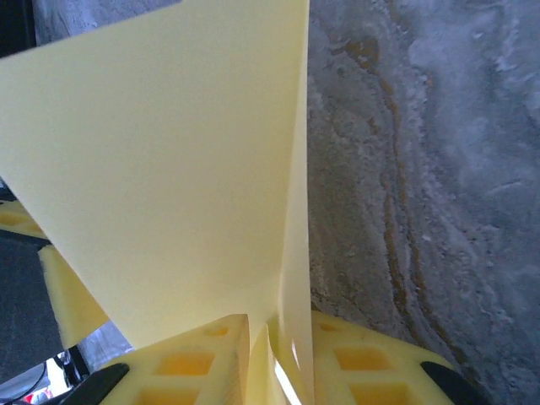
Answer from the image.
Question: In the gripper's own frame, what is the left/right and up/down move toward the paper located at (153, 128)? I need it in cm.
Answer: 3.4 cm left; 5.1 cm up

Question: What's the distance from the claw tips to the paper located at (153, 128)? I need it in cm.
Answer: 6.6 cm

